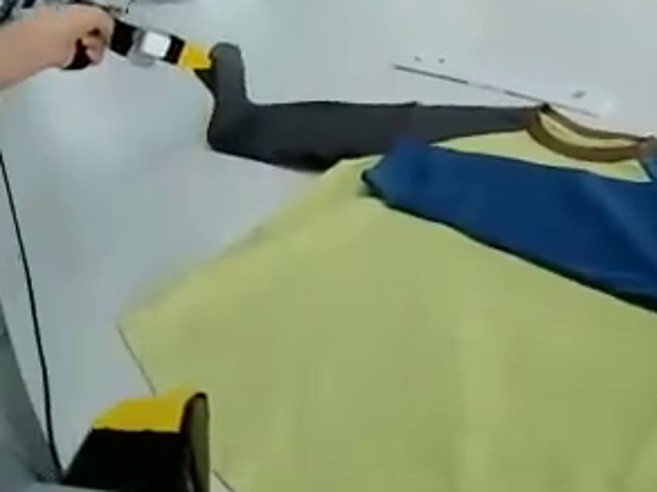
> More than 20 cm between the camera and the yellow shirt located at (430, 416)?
yes
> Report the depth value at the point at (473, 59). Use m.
0.574 m, roughly.
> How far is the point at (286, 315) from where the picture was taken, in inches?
The point at (286, 315) sits about 12.7 in away.
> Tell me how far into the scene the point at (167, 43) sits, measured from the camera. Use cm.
About 42.6 cm from the camera.
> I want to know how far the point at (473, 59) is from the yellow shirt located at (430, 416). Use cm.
It comes to 49.5 cm.
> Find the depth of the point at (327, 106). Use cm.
Estimated at 53.8 cm.
